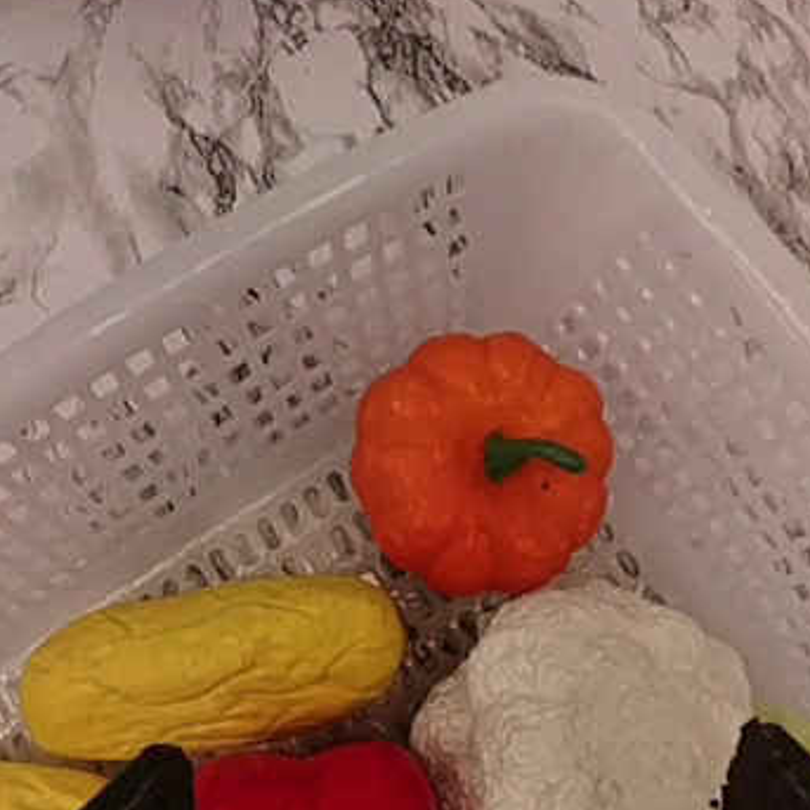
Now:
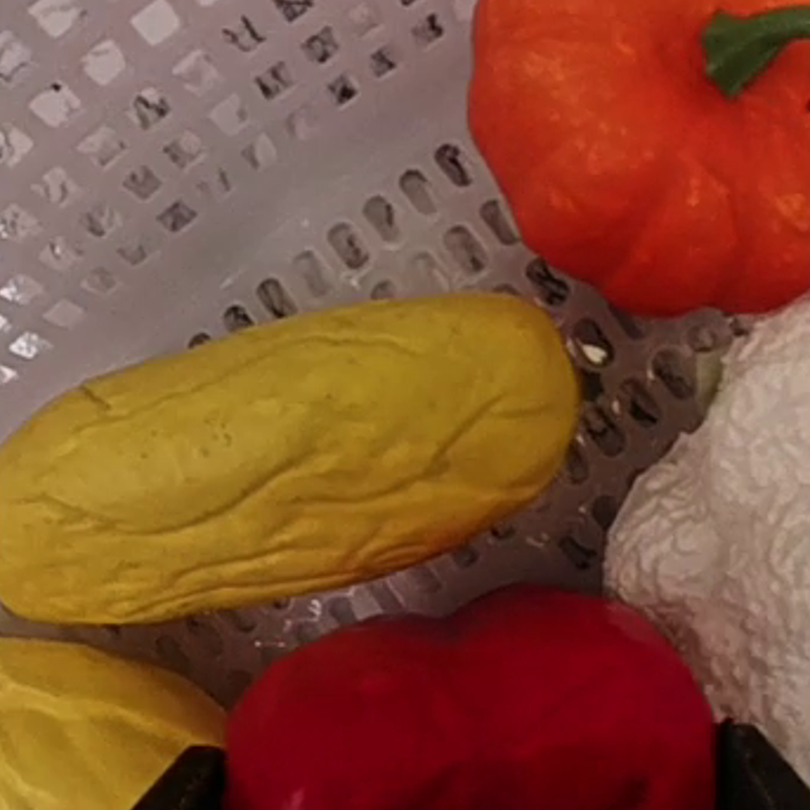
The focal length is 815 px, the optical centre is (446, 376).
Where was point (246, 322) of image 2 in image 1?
[200, 576]
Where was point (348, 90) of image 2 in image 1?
[275, 433]
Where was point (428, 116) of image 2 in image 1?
[324, 452]
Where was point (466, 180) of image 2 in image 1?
[345, 497]
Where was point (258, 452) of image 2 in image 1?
[225, 664]
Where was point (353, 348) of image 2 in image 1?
[279, 611]
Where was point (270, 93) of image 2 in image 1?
[232, 446]
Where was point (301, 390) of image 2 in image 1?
[250, 633]
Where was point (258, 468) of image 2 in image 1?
[224, 672]
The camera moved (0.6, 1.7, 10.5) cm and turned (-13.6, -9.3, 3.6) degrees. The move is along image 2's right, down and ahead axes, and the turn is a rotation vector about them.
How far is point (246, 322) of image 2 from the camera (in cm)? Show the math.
Match in image 1: (200, 576)
Lens distortion: too large to triangulate
Estimated depth ≈ 17.3 cm
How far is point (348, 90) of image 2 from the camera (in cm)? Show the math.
Match in image 1: (275, 433)
Lens distortion: too large to triangulate
Estimated depth ≈ 15.0 cm
